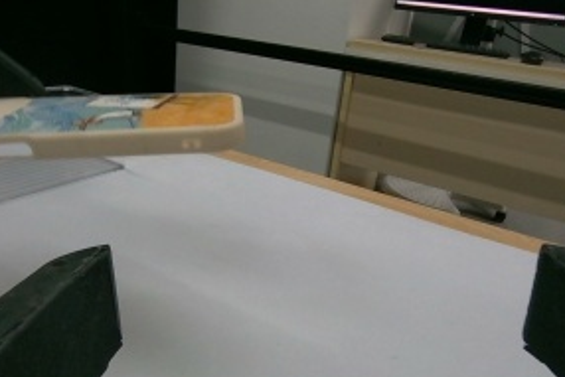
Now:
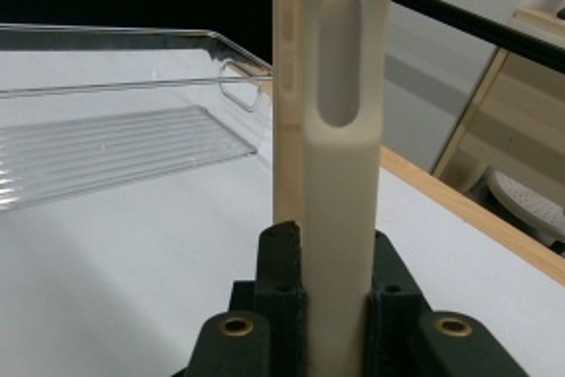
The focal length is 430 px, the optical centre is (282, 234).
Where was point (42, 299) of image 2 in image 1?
out of view
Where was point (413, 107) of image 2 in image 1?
[294, 137]
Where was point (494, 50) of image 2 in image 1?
[342, 75]
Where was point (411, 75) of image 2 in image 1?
[284, 111]
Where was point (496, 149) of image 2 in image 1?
[371, 154]
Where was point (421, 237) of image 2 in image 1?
[262, 194]
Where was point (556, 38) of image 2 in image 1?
[383, 55]
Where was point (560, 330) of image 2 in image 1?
[367, 226]
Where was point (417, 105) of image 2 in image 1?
[296, 135]
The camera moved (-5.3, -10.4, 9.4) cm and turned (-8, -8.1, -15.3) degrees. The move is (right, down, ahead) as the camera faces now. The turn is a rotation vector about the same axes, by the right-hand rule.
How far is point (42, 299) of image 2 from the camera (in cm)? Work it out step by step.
Same point in image 1: out of view, so can't triangulate
Estimated depth ≈ 21.5 cm
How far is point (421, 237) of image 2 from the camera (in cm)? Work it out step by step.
Same point in image 1: (262, 194)
Lens distortion: small
Without the rotation = (262, 194) rotated by (8, 8.1, 15.3) degrees = (342, 137)
Shift in y = 137 - 237 = -100 px
Pixels from centre = 137 - 234 = -97 px
Depth = (focal length · move down - pixels from centre · move ahead) / shift = (430 · (-10.4) - (-97) · 9.4) / (-100) = (-4472 - (-911.8)) / (-100) = -3560.2 / (-100) = 35.6 cm
